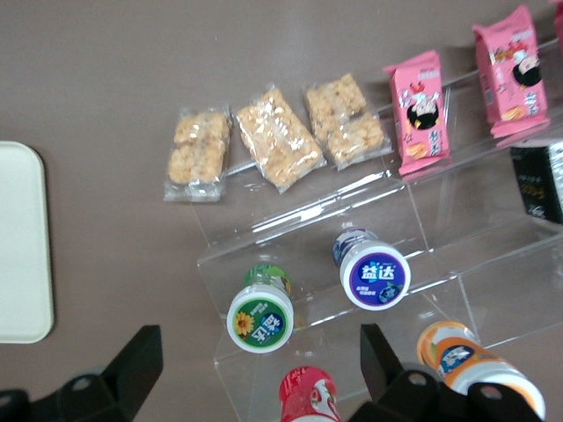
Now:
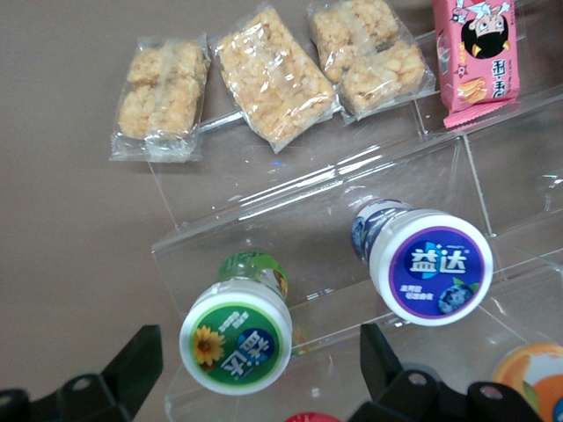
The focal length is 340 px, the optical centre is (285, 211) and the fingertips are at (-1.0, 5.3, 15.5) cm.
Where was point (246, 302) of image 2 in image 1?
[266, 297]
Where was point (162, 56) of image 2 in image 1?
[198, 124]
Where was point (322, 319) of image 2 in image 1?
[313, 308]
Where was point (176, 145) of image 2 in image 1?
[210, 189]
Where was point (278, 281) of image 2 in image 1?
[284, 284]
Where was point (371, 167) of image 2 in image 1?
[347, 204]
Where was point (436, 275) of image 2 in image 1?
[377, 280]
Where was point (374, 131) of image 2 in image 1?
[353, 173]
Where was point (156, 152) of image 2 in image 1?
[196, 194]
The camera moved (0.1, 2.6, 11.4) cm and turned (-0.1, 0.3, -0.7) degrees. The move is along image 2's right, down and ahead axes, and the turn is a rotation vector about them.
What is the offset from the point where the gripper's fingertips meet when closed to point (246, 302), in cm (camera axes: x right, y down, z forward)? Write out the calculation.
In image 1: (266, 297)
Lens distortion: small
Corrected for the turn = (266, 297) rotated by (0.1, -0.3, 0.7) degrees = (263, 296)
Shift in x = 263 - 246 = 17 px
Pixels from centre = 263 - 285 = -22 px
Depth = (focal length × move right - pixels from centre × move ahead) / shift = (340 × 0.1 - (-22) × 11.4) / 17 = (34 - (-250.8)) / 17 = 284.8 / 17 = 16.8 cm
Right of the camera = (x - centre x) × depth / focal length = (246 - 285) × 16.8 / 340 = -1.9 cm
Down from the camera = (y - centre y) × depth / focal length = (302 - 211) × 16.8 / 340 = 4.5 cm
From the fingertips = (right, down, depth) - fingertips = (-1.9, 4.5, 16.8) - (-1.0, 5.3, 15.5) = (-0.9, -0.8, 1.3) cm
Would the fingertips close on that exact spot? maybe
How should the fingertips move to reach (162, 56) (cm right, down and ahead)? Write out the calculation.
In image 1: (198, 124)
Lens distortion: small
Corrected for the turn = (198, 124) rotated by (0.1, -0.3, 0.7) degrees = (197, 122)
Shift in y = 122 - 56 = 66 px
Pixels from centre = 122 - 211 = -89 px
Depth = (focal length × move down - pixels from centre × move ahead) / shift = (340 × 2.6 - (-89) × 11.4) / 66 = (884 - (-1014.6)) / 66 = 1898.6 / 66 = 28.8 cm
Right of the camera ≈ -10.6 cm
Down from the camera ≈ -13.3 cm
From the fingertips = (right, down, depth) - fingertips = (-10.6, -13.3, 28.8) - (-1.0, 5.3, 15.5) = (-9.6, -18.6, 13.3) cm
Would the fingertips close on that exact spot? no
